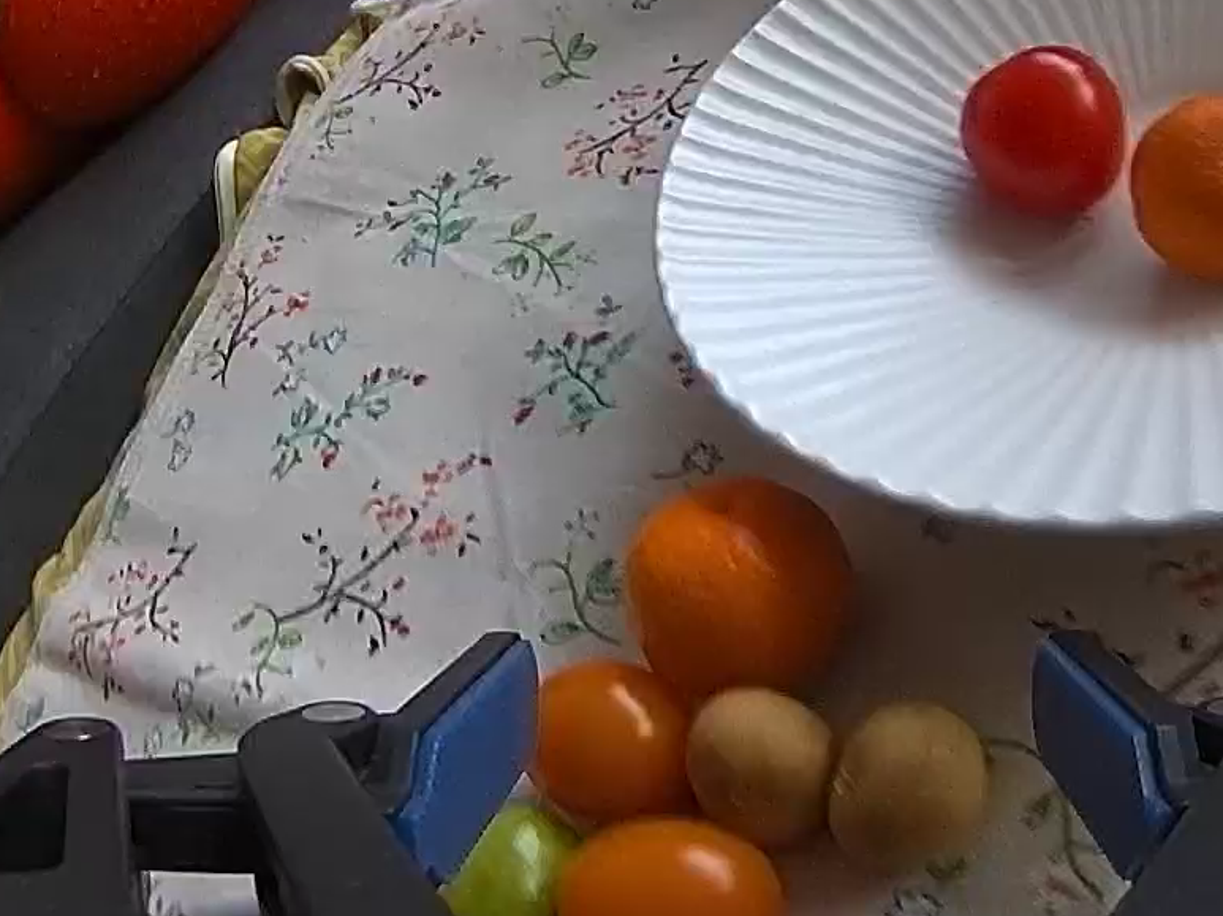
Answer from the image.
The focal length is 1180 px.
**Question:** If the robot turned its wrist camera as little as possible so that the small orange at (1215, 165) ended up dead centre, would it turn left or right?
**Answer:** Right

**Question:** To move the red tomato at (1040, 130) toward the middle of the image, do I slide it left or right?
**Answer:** Left

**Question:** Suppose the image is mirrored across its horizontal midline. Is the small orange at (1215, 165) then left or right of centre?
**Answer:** Right

